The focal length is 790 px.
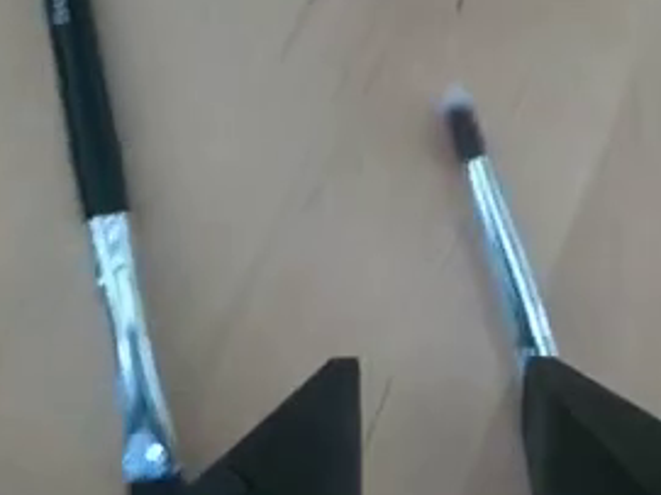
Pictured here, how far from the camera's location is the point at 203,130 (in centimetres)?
14.2

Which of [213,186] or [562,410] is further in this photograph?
[213,186]

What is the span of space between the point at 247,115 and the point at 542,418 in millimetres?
79

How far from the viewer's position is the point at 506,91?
0.15 metres

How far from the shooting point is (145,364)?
13.0cm

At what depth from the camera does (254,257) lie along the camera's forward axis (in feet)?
0.46

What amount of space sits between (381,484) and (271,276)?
0.04 meters

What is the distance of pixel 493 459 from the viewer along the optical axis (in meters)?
0.14

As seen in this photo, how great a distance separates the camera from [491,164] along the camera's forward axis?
0.15 meters

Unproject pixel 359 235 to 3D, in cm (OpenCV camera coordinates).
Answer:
(0.5, -0.2, 14.1)

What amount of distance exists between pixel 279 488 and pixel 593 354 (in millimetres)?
91

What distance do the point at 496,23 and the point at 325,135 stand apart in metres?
0.04

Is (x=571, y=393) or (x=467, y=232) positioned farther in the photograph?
(x=467, y=232)

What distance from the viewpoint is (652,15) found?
15.6cm

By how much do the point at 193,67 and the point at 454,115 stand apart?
0.160 ft

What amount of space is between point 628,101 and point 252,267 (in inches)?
3.13

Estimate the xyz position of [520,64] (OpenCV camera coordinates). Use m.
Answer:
(0.037, -0.035, 0.150)

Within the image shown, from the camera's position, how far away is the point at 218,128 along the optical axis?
14.2cm

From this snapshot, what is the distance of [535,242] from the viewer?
0.473ft

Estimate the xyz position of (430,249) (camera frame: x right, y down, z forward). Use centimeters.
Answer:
(1.8, 0.0, 14.2)
